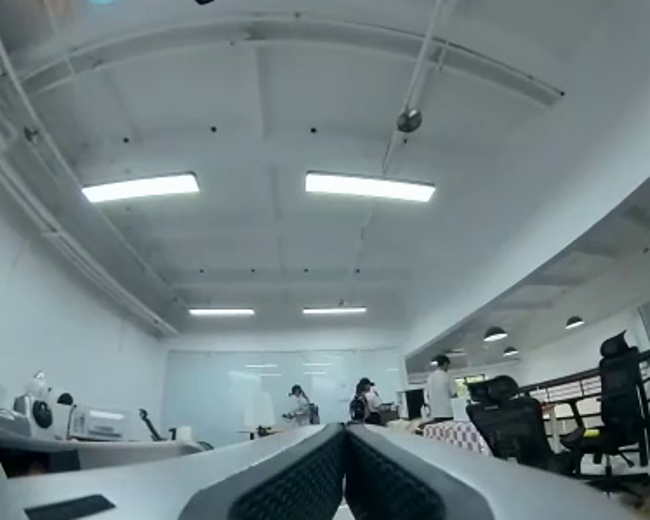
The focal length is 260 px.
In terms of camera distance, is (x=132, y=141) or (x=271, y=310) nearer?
(x=132, y=141)

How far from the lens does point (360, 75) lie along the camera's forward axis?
7.209 feet

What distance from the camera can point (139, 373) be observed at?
4.18 metres

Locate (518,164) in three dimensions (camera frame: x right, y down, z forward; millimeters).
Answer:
(2237, -1190, 2561)

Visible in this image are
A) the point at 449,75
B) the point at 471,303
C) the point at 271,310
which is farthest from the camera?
the point at 271,310

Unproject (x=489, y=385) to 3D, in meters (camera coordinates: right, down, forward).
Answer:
(0.905, 0.677, 1.175)

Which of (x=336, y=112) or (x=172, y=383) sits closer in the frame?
(x=336, y=112)

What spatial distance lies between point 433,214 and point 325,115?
87.54 inches

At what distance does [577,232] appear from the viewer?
1814 mm

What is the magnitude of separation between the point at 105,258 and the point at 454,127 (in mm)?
5229

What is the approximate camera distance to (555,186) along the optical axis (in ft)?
6.80

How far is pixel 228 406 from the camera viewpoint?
4.68m

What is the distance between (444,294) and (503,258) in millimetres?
1492

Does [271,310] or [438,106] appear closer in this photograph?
[438,106]

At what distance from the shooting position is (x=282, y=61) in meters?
2.08

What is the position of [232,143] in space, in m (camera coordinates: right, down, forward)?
(-1.041, -1.310, 2.791)

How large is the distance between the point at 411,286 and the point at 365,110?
394.5cm

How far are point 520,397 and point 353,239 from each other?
11.514 ft

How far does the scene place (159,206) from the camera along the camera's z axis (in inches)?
136.93

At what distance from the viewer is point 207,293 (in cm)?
554.3

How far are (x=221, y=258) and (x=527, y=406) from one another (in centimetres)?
477.9

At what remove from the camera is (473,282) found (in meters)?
3.41

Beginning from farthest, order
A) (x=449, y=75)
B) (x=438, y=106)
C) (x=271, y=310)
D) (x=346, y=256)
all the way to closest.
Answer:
1. (x=271, y=310)
2. (x=346, y=256)
3. (x=438, y=106)
4. (x=449, y=75)
